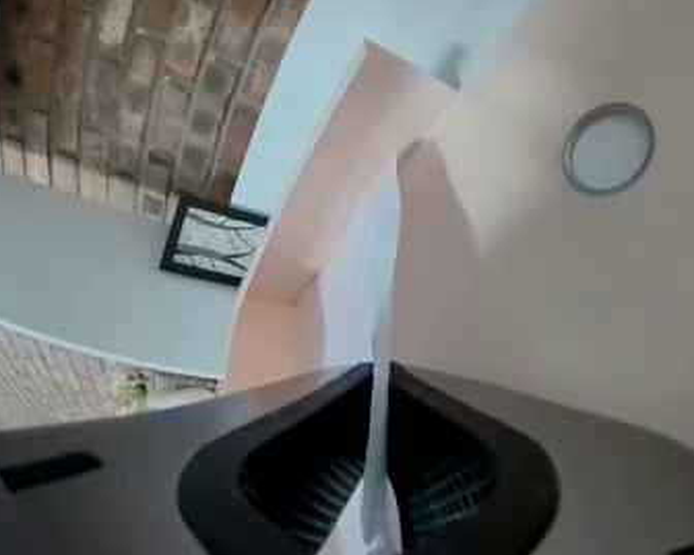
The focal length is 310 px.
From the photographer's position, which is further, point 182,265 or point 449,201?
point 182,265

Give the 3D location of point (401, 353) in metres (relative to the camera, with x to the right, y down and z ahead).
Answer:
(0.025, 0.036, 0.146)

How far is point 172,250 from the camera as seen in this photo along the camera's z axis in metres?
0.420

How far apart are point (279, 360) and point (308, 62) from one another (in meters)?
0.332

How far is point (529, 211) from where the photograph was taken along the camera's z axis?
9.1 centimetres

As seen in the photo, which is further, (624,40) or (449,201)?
(449,201)

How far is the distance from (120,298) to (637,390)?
473 mm

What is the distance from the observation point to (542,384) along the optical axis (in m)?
0.081

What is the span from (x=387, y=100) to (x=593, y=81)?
8.4 centimetres

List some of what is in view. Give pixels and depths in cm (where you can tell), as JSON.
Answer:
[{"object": "mat", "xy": [690, 314]}, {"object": "round grommet", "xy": [606, 147], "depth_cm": 6.7}, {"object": "sheet", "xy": [387, 298]}]

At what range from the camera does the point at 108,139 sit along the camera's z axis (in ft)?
1.383

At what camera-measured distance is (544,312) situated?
0.084 meters

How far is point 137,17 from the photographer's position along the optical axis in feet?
0.973

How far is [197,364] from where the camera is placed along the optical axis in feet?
1.202

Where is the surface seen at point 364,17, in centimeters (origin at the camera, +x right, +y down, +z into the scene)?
(1.4, -29.8, 28.2)

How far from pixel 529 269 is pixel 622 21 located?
0.297ft

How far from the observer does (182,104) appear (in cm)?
40.4

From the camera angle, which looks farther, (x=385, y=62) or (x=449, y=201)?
(x=449, y=201)
